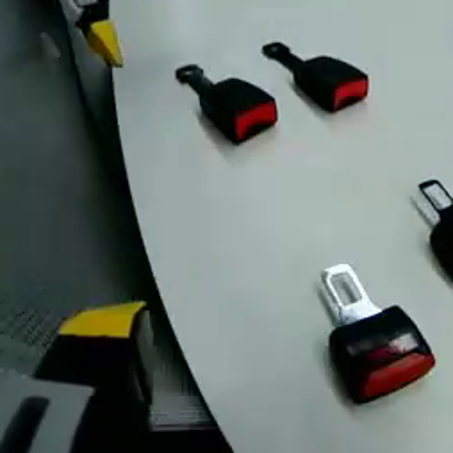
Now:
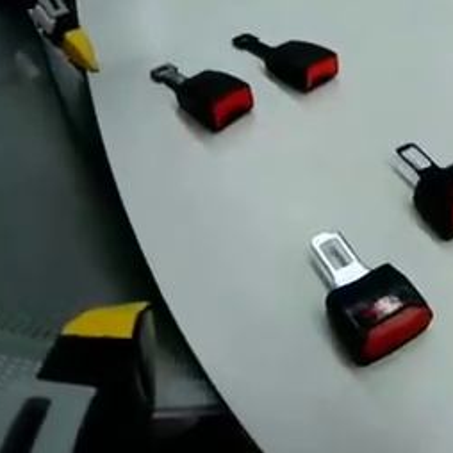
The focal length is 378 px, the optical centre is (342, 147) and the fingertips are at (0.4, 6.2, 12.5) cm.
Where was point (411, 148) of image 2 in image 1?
[433, 185]
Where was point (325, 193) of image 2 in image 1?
[342, 221]
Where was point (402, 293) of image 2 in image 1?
[407, 338]
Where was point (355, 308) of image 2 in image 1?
[358, 348]
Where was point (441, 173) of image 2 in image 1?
out of view
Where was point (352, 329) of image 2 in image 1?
[353, 367]
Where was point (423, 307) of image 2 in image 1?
[426, 354]
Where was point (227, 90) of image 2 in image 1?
[251, 102]
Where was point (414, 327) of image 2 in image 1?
[415, 372]
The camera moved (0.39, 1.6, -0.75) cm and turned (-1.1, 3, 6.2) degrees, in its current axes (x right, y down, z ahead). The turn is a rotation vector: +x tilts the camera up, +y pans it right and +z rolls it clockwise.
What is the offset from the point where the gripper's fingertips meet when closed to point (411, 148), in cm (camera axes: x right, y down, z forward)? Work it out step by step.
In image 1: (433, 185)
Lens distortion: small
With the camera's turn undone = (433, 185) rotated by (1.1, -3, -6.2) degrees = (415, 168)
Disparity in y = 168 - 148 = 20 px
Pixels from centre = 168 - 147 = 21 px
Depth = (focal length × move down - pixels from centre × move ahead) / disparity = (378 × 1.6 - 21 × (-0.75)) / 20 = (604.8 - (-15.75)) / 20 = 620.55 / 20 = 31.0 cm
Right of the camera = (x - centre x) × depth / focal length = (411 - 342) × 31.0 / 378 = 5.7 cm
Down from the camera = (y - centre y) × depth / focal length = (148 - 147) × 31.0 / 378 = 0.1 cm
Offset = (right, down, depth) - fingertips = (5.7, 0.1, 31.0) - (0.4, 6.2, 12.5) = (5.3, -6.1, 18.5) cm
Between the fingers? no
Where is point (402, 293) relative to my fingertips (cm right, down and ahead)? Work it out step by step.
In image 1: (407, 338)
Lens distortion: too large to triangulate
Depth ≈ 20.1 cm
Right of the camera ≈ 3.4 cm
Down from the camera ≈ 8.3 cm
Offset = (right, down, depth) - fingertips = (3.4, 8.3, 20.1) - (0.4, 6.2, 12.5) = (3.0, 2.1, 7.6) cm
Between the fingers? no
